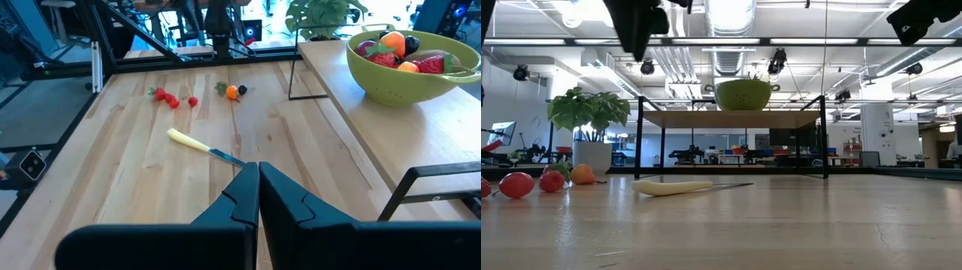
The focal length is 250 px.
What's the horizontal offset of the lime-green bowl at pixel x=398, y=68 from the tool tip in this view? A rough figure will do.

right 7 inches

Can you tell how far the lime-green bowl at pixel x=398, y=68 is from the camera? A rough figure will do.

about 11 inches

